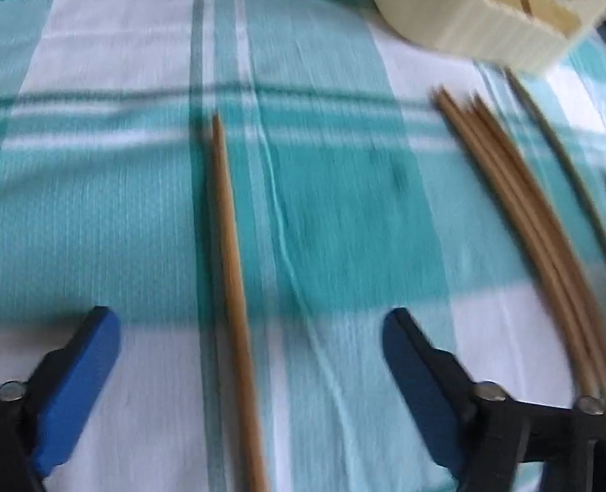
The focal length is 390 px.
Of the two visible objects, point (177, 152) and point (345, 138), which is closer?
point (177, 152)

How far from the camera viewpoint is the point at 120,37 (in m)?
0.146

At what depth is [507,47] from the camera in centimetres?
20.3

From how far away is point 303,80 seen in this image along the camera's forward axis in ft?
0.544

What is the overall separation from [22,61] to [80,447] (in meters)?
0.164

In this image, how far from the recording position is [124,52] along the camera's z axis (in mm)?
144

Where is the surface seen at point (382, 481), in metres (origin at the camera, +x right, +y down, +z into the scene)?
(0.032, 0.087, 0.122)

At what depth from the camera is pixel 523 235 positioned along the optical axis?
0.174m

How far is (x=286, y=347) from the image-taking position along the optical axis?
12.7 cm

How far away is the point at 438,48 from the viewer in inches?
7.93

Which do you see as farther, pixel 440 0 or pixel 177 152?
pixel 440 0

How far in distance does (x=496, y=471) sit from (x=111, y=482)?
10.8 centimetres

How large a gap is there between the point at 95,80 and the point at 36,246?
7.6cm

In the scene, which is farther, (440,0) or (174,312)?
(440,0)

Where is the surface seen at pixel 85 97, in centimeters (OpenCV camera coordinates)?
(-8.8, -6.0, 13.2)

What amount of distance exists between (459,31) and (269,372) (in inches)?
8.13

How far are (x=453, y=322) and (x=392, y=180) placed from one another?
2.58 inches

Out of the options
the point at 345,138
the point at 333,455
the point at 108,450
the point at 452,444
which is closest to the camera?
the point at 452,444

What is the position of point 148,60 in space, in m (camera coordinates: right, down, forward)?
(-0.067, -0.081, 0.146)

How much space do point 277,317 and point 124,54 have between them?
0.131 meters

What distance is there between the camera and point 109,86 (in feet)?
0.449

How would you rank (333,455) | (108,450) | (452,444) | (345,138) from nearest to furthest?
(452,444) < (108,450) < (333,455) < (345,138)

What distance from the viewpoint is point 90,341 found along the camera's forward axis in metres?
0.086
